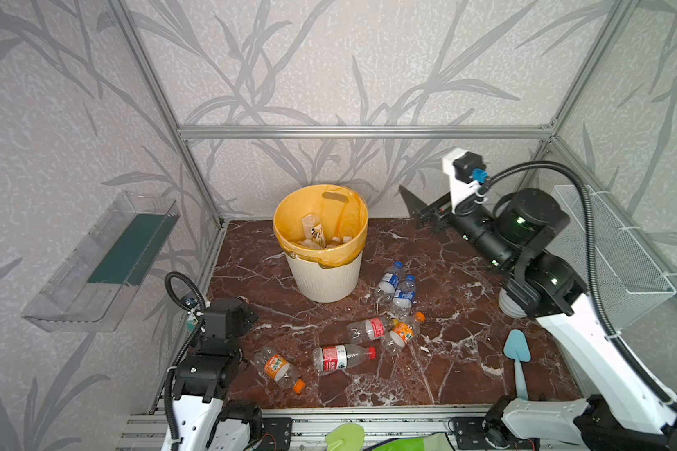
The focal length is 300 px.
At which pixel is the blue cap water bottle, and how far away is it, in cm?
(389, 282), 97.4 cm
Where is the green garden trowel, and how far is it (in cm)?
(344, 441), 73.2 cm
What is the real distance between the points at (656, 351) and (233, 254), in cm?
121.4
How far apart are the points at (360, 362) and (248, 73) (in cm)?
87.5
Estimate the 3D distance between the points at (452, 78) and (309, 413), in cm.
101.5
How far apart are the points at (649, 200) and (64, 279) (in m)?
1.267
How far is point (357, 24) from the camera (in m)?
0.764
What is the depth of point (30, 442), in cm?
54.2
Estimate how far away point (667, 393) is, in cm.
38.3
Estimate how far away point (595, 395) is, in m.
0.484
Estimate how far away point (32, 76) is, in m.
0.544
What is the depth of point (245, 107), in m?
0.918
